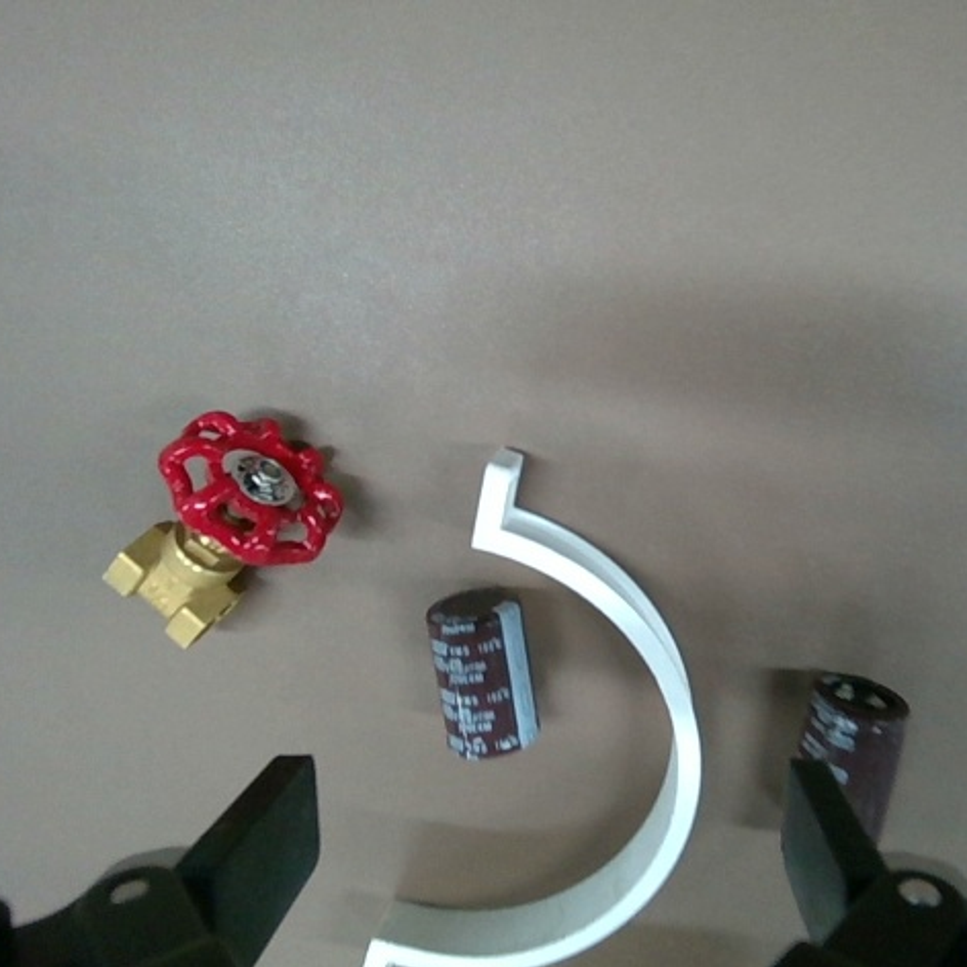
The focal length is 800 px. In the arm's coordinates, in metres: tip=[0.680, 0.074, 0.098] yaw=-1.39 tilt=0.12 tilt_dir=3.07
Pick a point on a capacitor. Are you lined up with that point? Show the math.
Capacitor: at (478, 634)
Where the gripper would land: (578, 627)
Offset right in the image ≈ -0.027 m
Offset up in the image ≈ 0.009 m
Image right, in the arm's axes = (cos(yaw), sin(yaw)) = (cos(-1.39), sin(-1.39)) = (0.180, -0.984)
Image up, in the arm's axes = (-sin(yaw), cos(yaw)) = (0.984, 0.180)
Move = offset right * image right + offset up * image up = -0.027 * (0.180, -0.984) + 0.009 * (0.984, 0.180) = (0.004, 0.028) m
New position = tip + move = (0.680, 0.074) + (0.004, 0.028) = (0.684, 0.102) m
Distance to move = sqrt(0.004^2 + 0.028^2) = 0.028 m
Lined up (within 0.02 m)? 0.028 >= 0.02, so no
